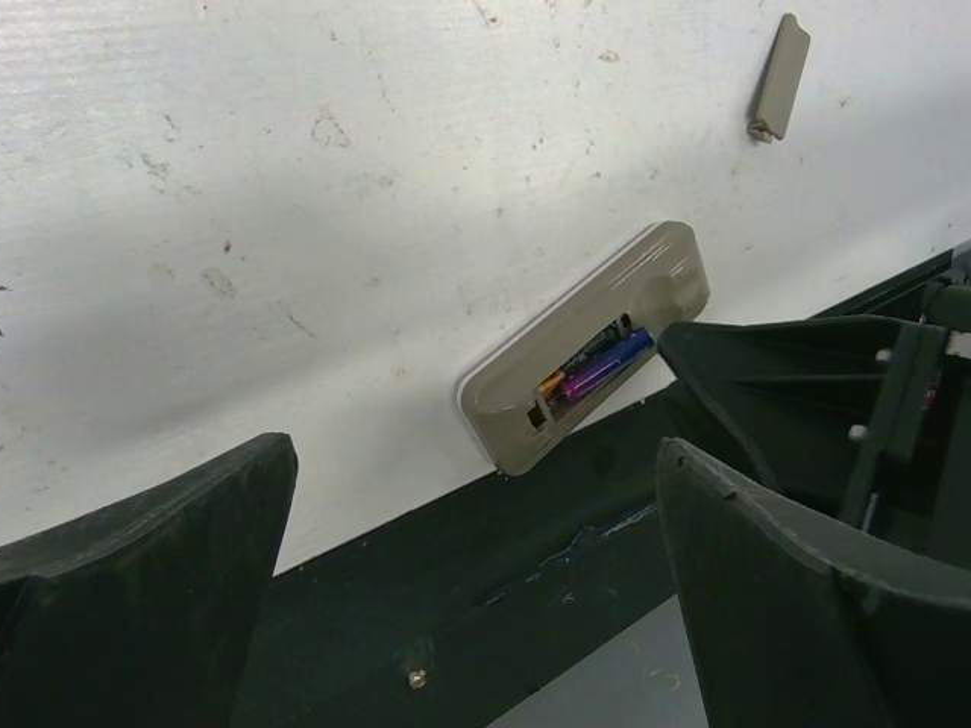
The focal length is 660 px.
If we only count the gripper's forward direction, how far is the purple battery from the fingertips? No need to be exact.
4 in.

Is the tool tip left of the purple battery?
Yes.

